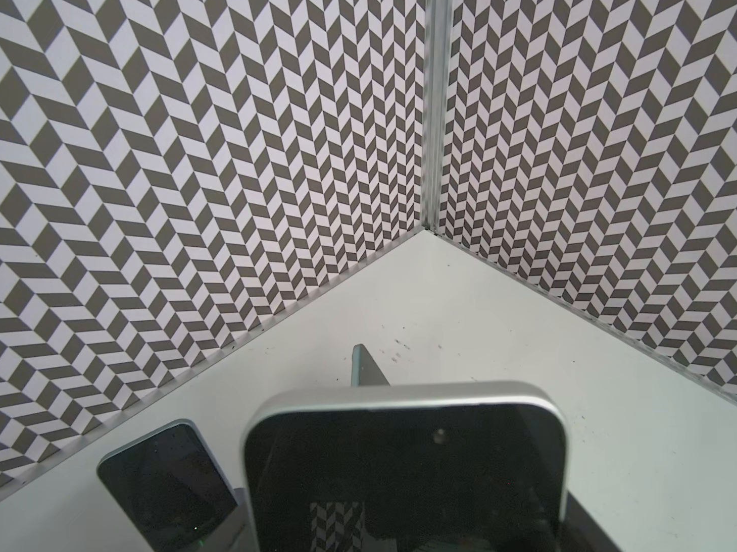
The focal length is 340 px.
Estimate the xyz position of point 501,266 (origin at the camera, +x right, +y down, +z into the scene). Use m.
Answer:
(0.294, -0.018, 0.726)

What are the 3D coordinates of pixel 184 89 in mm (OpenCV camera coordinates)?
(-201, -192, 414)

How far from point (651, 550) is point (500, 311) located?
1.130ft

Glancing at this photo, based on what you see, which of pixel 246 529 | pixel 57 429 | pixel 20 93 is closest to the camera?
pixel 246 529

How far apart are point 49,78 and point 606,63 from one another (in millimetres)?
614

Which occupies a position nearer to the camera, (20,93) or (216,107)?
(20,93)

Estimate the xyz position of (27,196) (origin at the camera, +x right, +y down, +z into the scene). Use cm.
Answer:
(-33.1, -7.0, 37.1)

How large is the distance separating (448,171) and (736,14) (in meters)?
0.43

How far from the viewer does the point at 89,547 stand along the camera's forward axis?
38.2cm

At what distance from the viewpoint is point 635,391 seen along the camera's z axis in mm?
445

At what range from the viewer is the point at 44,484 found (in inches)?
17.33

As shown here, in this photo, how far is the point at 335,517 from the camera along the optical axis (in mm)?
83

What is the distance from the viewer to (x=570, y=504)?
75 mm

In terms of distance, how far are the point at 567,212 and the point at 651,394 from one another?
0.963 feet

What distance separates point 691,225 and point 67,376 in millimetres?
843

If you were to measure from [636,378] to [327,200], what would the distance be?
0.55 metres

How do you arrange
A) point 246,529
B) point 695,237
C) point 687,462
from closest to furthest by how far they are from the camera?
point 246,529 → point 687,462 → point 695,237

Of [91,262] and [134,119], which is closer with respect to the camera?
[134,119]

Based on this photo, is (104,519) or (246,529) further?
(104,519)

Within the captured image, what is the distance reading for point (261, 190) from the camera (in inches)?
20.48

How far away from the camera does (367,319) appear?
0.59m

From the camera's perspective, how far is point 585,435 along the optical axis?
0.41 meters

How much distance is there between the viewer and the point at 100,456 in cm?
45.8
